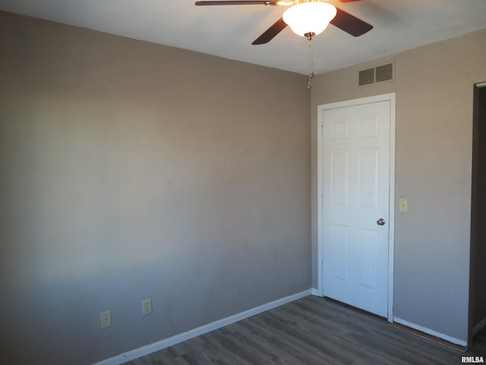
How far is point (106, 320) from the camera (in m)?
2.548
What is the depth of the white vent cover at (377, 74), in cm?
321.1
